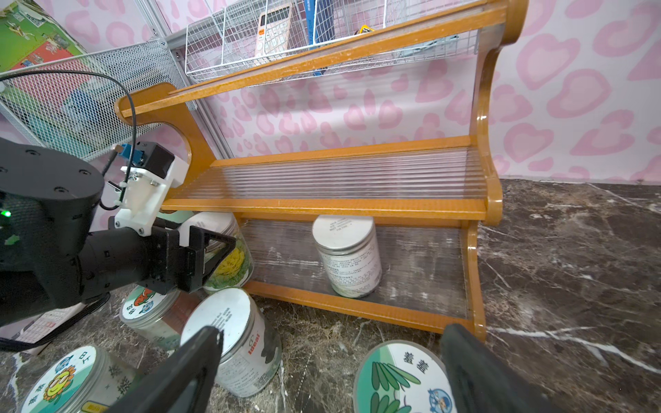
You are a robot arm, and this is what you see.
Q1. Looking at this photo, what's the depth of pixel (277, 66)?
A. 0.422 m B. 0.243 m
A1. B.

Q2. What is the true 3D distance from pixel (339, 94) to pixel (208, 358)?
A. 0.574 m B. 0.303 m
A2. A.

Q3. Find the depth of pixel (339, 94).
A. 0.565 m B. 0.314 m
A3. A.

